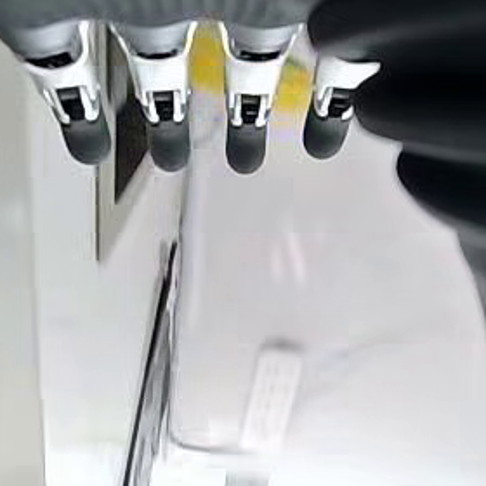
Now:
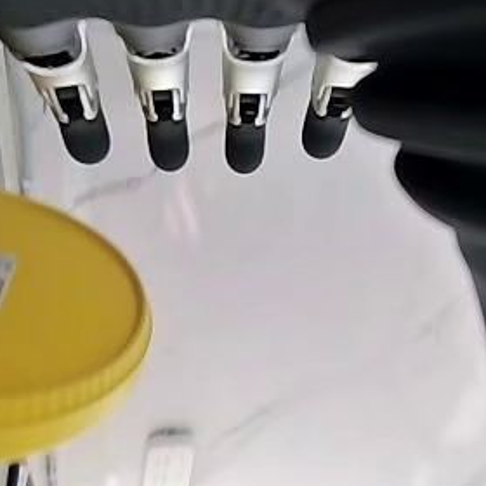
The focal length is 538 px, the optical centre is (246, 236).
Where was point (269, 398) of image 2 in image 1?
[381, 319]
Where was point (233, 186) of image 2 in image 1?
hidden
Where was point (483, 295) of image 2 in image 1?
on the gripper
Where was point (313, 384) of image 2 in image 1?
[426, 309]
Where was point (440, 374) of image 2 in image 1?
out of view
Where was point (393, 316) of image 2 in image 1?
out of view
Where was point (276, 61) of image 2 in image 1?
on the gripper
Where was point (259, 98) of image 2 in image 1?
on the gripper
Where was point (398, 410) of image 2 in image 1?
out of view
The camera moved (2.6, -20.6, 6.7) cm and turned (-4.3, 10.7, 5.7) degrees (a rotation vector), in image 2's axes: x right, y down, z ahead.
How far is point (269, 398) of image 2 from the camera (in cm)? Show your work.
In image 1: (381, 319)
Lens distortion: small
With the camera's turn undone = (381, 319) rotated by (4.3, -10.7, -5.7) degrees = (283, 268)
Parallax in y = 268 - 398 = -130 px
Pixels from centre = 268 - 236 = 32 px
Depth = (focal length × move down - pixels from centre × move ahead) / parallax = (538 × (-20.6) - 32 × 6.7) / (-130) = (-11082.8 - 214.4) / (-130) = -11297.2 / (-130) = 86.9 cm
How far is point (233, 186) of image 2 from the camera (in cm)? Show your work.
In image 1: hidden, so can't triangulate
Depth ≈ 65.1 cm
